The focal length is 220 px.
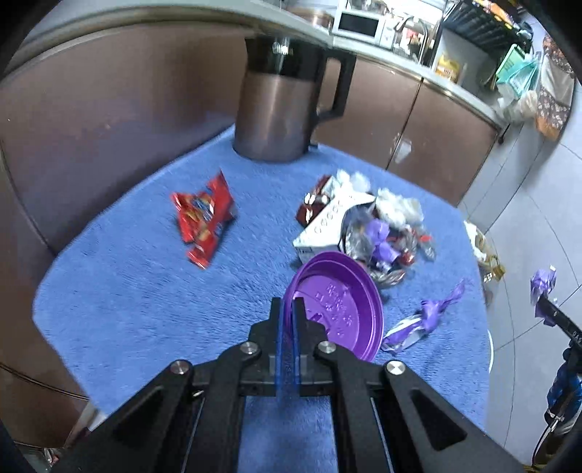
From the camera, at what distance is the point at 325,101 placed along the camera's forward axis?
926mm

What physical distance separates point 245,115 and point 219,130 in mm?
150

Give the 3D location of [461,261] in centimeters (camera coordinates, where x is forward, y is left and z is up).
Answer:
(30.3, -30.3, -2.9)

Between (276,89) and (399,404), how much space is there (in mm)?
389

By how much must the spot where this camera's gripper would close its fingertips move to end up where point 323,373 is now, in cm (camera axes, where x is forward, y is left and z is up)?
(-6.2, -1.3, -1.0)

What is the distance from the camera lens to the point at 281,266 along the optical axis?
0.798 feet

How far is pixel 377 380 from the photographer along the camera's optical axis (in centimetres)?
6.4

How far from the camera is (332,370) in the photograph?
0.226 feet

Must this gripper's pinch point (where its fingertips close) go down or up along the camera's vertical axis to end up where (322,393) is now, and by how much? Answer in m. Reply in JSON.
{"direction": "down", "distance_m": 0.017}

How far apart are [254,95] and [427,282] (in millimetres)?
391

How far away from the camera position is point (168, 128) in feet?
1.069

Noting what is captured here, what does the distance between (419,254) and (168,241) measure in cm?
34.4

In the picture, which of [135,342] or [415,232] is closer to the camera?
[135,342]

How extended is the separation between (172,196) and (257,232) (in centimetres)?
11.3

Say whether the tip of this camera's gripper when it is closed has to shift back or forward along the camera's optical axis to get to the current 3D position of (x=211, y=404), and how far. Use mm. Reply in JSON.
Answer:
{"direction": "back", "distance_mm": 83}

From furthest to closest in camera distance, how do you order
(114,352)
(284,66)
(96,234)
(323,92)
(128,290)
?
(323,92)
(284,66)
(96,234)
(128,290)
(114,352)

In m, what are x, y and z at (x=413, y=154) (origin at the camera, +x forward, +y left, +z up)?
(0.906, -0.615, 0.446)

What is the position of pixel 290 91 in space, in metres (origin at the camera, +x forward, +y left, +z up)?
(0.301, -0.004, 0.250)

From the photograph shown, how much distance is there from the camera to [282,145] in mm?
374

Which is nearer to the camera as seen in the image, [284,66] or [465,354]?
[465,354]

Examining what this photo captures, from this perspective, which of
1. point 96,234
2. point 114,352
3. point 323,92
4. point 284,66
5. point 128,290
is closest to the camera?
point 114,352

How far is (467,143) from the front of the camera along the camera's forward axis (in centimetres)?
71.9

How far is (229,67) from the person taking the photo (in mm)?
362

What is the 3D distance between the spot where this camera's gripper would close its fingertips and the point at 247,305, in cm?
8.8

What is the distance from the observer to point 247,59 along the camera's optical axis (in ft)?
0.910

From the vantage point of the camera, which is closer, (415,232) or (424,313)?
(424,313)

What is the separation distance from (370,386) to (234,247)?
0.211 metres
